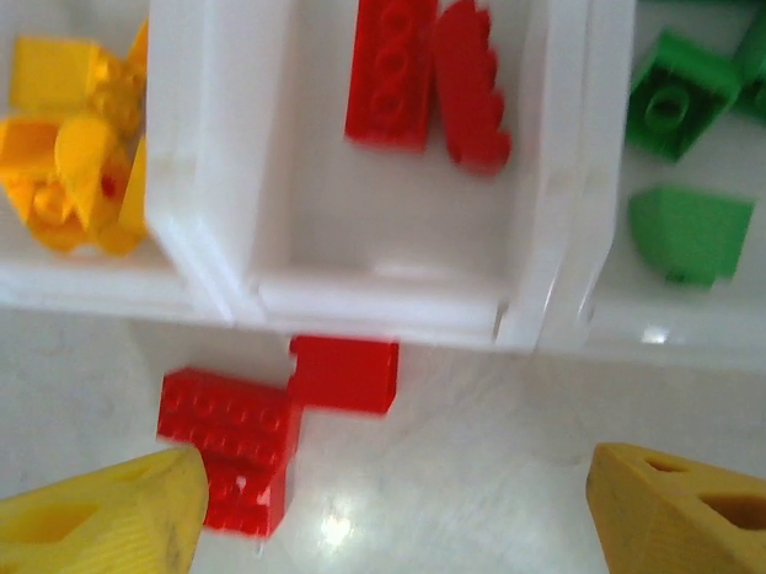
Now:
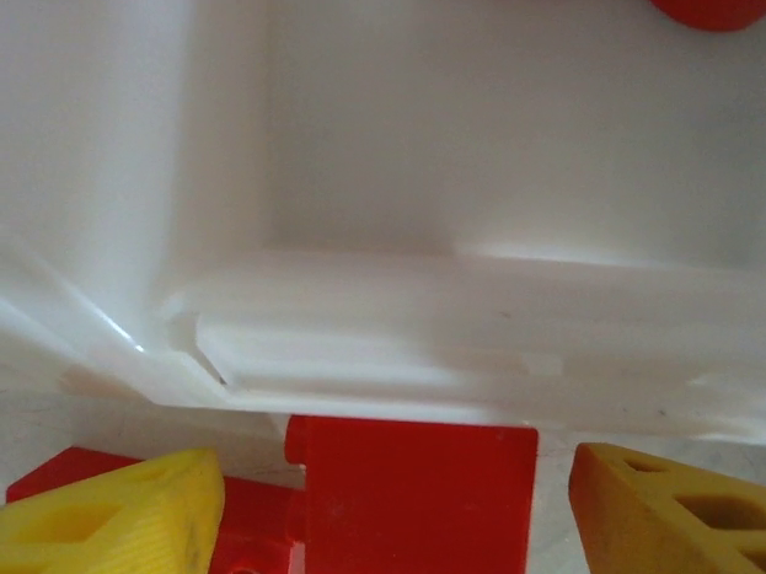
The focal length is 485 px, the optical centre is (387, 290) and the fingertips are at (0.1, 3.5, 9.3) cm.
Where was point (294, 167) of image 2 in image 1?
[301, 229]
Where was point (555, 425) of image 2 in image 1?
[407, 341]
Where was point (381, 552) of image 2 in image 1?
[328, 397]
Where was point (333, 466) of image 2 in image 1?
[308, 357]
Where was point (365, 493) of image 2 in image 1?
[321, 370]
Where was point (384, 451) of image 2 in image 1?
[329, 351]
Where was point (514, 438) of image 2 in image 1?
[384, 347]
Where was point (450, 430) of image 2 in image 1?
[362, 343]
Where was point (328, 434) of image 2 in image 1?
[306, 342]
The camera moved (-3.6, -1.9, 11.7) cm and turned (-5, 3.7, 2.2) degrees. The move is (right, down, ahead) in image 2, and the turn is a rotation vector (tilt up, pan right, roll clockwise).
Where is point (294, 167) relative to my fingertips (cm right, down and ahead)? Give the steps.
Same point in image 1: (301, 229)
Lens distortion: small
Without the rotation = (301, 229) rotated by (5, -3.7, -2.2) degrees = (264, 188)
Parallax in x = 264 − 294 = -30 px
Pixels from centre = 264 − 387 = -123 px
Depth = (focal length × move right − pixels from centre × move ahead) ÷ parallax = (485 × (-3.6) − (-123) × 11.7) ÷ (-30) = (-1746 − (-1439.1)) ÷ (-30) = -306.9 ÷ (-30) = 10.2 cm
Right of the camera = (x − centre x) × depth ÷ focal length = (294 − 387) × 10.2 ÷ 485 = -2.0 cm
Down from the camera = (y − centre y) × depth ÷ focal length = (167 − 290) × 10.2 ÷ 485 = -2.6 cm
Offset = (right, down, depth) − fingertips = (-2.0, -2.6, 10.2) − (0.1, 3.5, 9.3) = (-2.1, -6.1, 0.9) cm
Between the fingers? no
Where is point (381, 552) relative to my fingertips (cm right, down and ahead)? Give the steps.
Same point in image 1: (328, 397)
Lens distortion: small
Without the rotation = (328, 397) rotated by (5, -3.7, -2.2) degrees = (300, 357)
Parallax in y = 357 − 552 = -195 px
Pixels from centre = 357 − 290 = 67 px
Depth = (focal length × move down − pixels from centre × move ahead) ÷ parallax = (485 × (-1.9) − 67 × 11.7) ÷ (-195) = (-921.5 − 783.9) ÷ (-195) = -1705.4 ÷ (-195) = 8.7 cm
Right of the camera = (x − centre x) × depth ÷ focal length = (381 − 387) × 8.7 ÷ 485 = -0.1 cm
Down from the camera = (y − centre y) × depth ÷ focal length = (552 − 290) × 8.7 ÷ 485 = 4.7 cm
Offset = (right, down, depth) − fingertips = (-0.1, 4.7, 8.7) − (0.1, 3.5, 9.3) = (-0.2, 1.2, -0.6) cm
Between the fingers? yes
